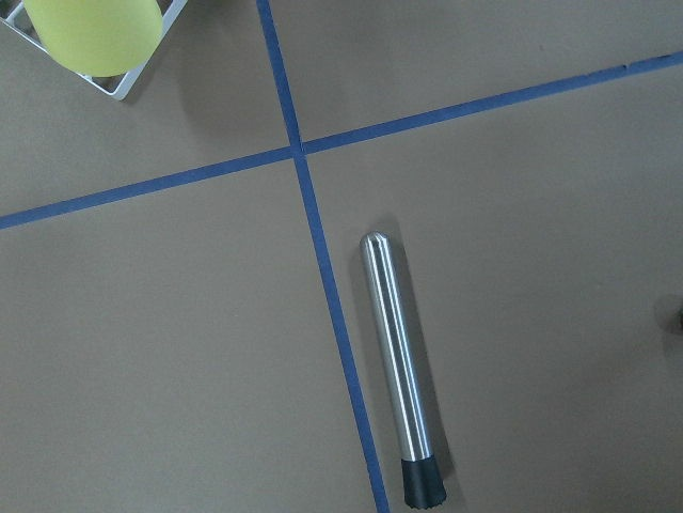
### Is the surface at x=356, y=283 in excess of 20 centimetres from the lens?
yes

### Estimate the distance between the camera and the surface at x=279, y=77. Reply in plain English.
Approximately 39.3 centimetres.

### the depth at the surface at x=401, y=273? Reply in plain English.
Approximately 39.3 centimetres.

### The surface at x=215, y=360 is how far from the camera? Reply in plain English.
Somewhere near 39.6 centimetres.

### Find the distance between the surface at x=637, y=429 and the camera. Reply in plain English.
Its depth is about 39.0 centimetres.

### Checking: how far is the surface at x=553, y=454 from the surface at x=637, y=429? Reply in plain English.
roughly 6.9 centimetres

### How far from the camera would you say the surface at x=181, y=431 is? Reply in plain English.
About 39.7 centimetres.

